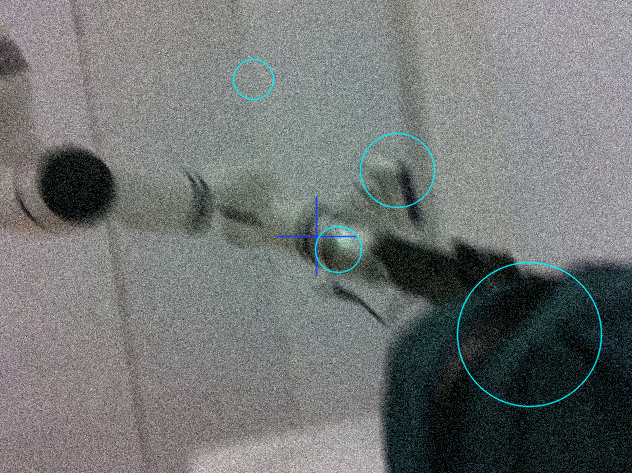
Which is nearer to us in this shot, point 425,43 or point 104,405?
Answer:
point 425,43
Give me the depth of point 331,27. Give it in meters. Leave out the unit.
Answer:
1.42
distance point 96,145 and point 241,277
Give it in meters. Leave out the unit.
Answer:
0.49
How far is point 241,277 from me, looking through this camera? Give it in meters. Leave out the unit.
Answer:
1.55
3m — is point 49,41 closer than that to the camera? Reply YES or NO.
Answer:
YES
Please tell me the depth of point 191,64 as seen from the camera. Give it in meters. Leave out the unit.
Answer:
1.50
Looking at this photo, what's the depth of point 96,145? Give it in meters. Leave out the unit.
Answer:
1.50
